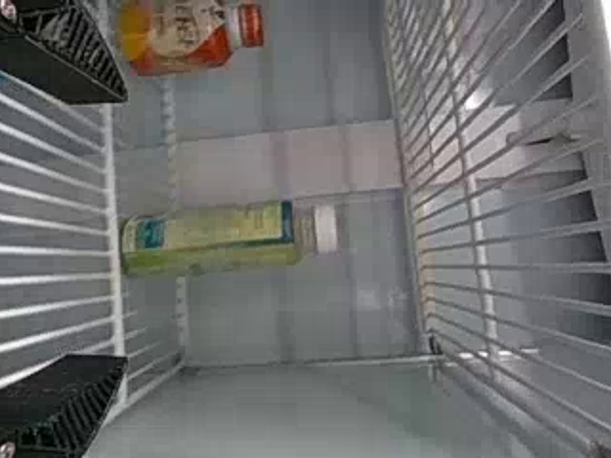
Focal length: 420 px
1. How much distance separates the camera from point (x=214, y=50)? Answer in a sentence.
That's 14.6 inches.
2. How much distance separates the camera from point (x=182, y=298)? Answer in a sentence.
That's 19.3 inches.
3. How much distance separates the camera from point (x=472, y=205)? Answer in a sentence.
That's 12.2 inches.
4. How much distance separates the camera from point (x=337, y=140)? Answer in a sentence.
That's 19.6 inches.
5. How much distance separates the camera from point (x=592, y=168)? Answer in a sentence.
That's 18.1 inches.
